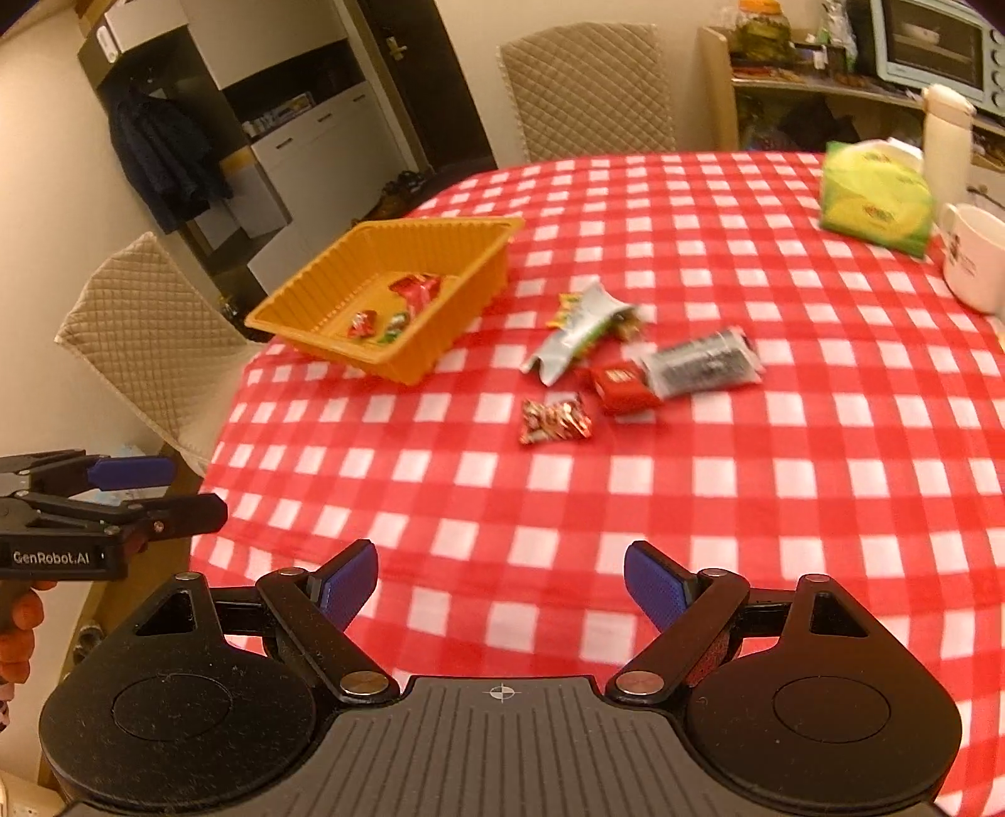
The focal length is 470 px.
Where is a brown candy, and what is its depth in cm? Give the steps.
Pixel: (546, 421)
Edges: (523, 422), (590, 418)
Size in pixels = √((590 − 523)² + (422 − 418)²) = 67 px
True size ≈ 4.6 cm
Distance = focal length × true size ÷ size in pixels = 470 × 4.6 ÷ 67 = 32.3 cm
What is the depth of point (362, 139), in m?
2.458
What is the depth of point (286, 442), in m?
0.423
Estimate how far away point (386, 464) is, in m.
0.364
